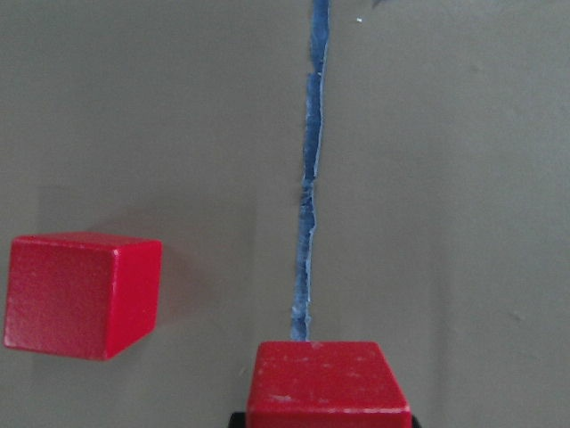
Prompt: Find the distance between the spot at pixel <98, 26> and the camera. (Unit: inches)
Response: 9.0 inches.

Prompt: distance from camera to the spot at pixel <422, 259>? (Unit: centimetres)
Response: 21.0 centimetres.

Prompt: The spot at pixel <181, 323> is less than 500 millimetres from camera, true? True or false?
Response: True.

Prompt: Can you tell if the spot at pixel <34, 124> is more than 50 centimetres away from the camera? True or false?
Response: False.

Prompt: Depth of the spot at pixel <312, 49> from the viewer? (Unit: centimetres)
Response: 21.6 centimetres.

